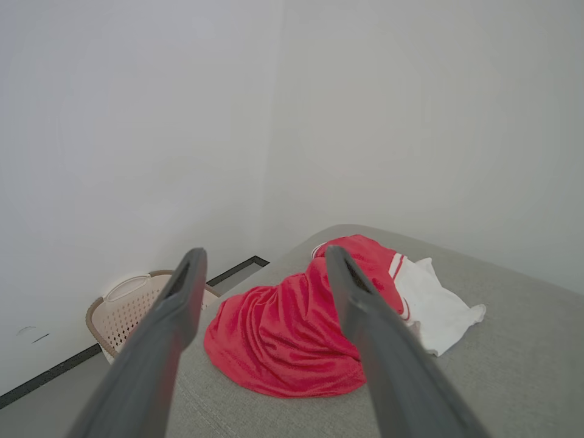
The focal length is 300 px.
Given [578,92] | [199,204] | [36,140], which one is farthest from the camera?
[199,204]

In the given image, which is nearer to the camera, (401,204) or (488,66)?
(488,66)

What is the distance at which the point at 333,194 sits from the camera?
79.4 cm

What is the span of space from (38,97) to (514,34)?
30.39 inches

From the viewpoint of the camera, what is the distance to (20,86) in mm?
353

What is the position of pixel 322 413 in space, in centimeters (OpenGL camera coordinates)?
(2.6, -17.0, -26.5)

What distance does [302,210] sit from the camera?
0.85 m

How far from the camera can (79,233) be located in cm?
48.8

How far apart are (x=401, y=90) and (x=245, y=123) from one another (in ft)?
1.20

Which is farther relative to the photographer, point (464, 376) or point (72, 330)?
point (72, 330)

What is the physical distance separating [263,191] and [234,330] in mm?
631

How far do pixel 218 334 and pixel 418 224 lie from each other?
0.57 m

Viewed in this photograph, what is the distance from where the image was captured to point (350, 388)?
0.888ft

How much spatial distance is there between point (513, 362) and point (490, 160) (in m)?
0.43

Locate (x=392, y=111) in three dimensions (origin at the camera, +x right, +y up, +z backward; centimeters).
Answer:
(21.6, 23.3, -65.4)

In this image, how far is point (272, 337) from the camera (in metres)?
0.28

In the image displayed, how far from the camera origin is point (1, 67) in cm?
33.0

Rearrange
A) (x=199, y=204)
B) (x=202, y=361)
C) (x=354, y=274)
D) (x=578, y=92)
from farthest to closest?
(x=199, y=204), (x=578, y=92), (x=202, y=361), (x=354, y=274)

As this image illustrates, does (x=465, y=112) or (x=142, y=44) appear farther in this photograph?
(x=465, y=112)

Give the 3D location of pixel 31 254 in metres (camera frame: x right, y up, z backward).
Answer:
(-0.413, -0.057, -0.437)

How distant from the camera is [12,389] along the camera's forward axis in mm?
488

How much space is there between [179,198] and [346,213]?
419 millimetres

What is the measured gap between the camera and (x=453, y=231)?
69.0cm
